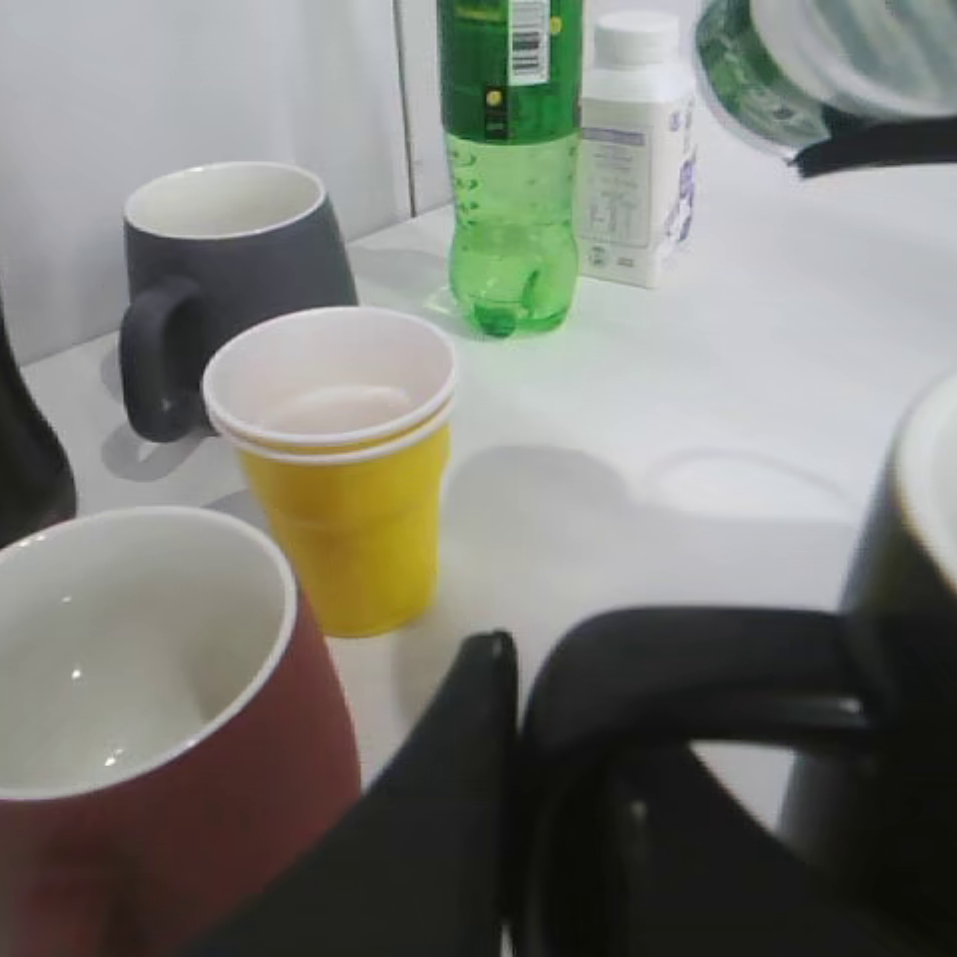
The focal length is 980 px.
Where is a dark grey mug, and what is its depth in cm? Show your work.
Location: (232, 244)
Opposite edges: (124, 319), (348, 262)
Apparent size = √((348 - 124)² + (319 - 262)²) = 231 px
Physical size ≈ 9.1 cm
Depth = focal length × physical size / apparent size = 980 × 9.1 / 231 = 38.6 cm
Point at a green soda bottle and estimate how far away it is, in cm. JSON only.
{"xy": [507, 50], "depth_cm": 37.6}
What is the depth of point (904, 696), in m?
0.080
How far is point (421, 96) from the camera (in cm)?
56.2
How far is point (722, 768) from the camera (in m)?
0.262
